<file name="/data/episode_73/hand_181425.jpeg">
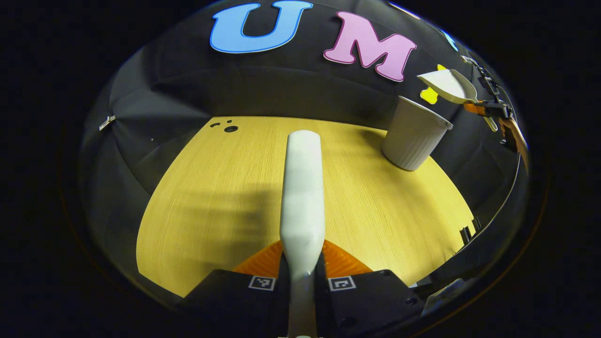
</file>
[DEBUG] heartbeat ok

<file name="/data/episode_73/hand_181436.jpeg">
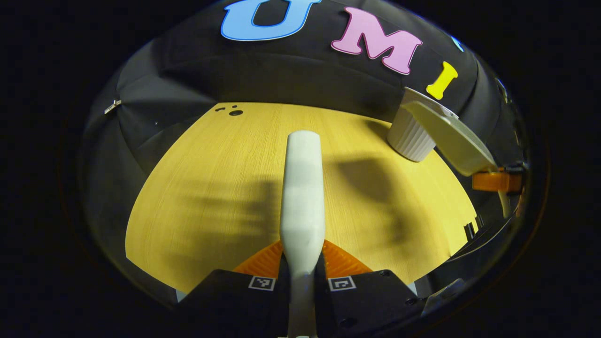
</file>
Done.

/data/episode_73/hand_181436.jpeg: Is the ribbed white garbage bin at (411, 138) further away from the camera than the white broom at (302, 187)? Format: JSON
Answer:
{"estimate": true}
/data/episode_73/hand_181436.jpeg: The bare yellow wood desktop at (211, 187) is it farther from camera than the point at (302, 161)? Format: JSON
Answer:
{"estimate": true}
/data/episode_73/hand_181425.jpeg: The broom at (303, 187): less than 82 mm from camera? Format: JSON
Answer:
{"estimate": false}
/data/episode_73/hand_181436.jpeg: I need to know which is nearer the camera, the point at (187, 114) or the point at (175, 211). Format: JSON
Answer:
{"estimate": "point at (175, 211)"}
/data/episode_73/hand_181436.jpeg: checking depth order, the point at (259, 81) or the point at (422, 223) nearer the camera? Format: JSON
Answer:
{"estimate": "point at (422, 223)"}
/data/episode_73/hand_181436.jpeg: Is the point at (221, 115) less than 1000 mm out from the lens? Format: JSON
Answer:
{"estimate": true}
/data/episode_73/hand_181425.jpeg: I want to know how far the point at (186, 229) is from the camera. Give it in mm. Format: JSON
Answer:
{"estimate_mm": 222}
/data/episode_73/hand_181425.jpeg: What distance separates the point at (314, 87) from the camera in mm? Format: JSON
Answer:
{"estimate_mm": 509}
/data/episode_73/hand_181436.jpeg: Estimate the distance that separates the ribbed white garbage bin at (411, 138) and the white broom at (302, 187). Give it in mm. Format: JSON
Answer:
{"estimate_mm": 476}
